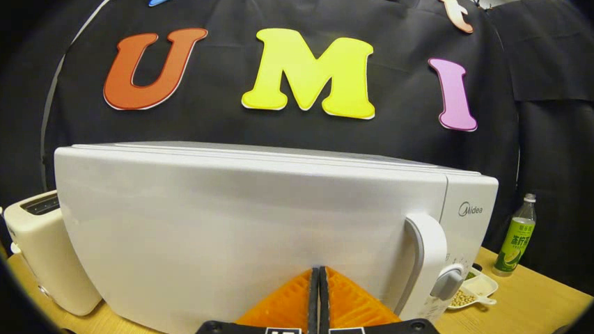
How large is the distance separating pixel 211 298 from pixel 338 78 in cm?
59.4

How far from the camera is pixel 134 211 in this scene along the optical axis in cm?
11.8

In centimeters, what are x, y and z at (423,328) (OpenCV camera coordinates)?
(4.9, 7.5, 5.6)

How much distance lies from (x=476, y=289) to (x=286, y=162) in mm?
435

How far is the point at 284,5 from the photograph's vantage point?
0.526m

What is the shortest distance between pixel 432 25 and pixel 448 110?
422 millimetres

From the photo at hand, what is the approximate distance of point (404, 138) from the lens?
1.865ft

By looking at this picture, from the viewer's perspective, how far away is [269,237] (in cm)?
12.8

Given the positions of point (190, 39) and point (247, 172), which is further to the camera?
point (190, 39)

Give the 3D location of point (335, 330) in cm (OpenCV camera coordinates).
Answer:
(1.3, 7.5, 6.5)

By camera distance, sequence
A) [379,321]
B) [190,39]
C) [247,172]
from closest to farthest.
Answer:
[379,321]
[247,172]
[190,39]

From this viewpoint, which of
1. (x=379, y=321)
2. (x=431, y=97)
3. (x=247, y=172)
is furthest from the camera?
(x=431, y=97)

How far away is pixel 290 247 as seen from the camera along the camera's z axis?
12.9 centimetres

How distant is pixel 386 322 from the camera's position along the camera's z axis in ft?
0.239

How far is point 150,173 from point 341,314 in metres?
0.139

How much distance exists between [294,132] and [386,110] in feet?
0.866

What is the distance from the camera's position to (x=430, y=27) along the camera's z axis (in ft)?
1.863

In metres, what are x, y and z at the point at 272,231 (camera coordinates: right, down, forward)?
(-0.015, 0.043, 0.127)

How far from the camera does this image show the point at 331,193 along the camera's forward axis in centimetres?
12.7

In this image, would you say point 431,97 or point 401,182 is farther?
point 431,97

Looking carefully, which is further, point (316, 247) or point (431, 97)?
point (431, 97)

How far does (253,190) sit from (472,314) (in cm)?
39.9

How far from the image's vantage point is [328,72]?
1.794ft
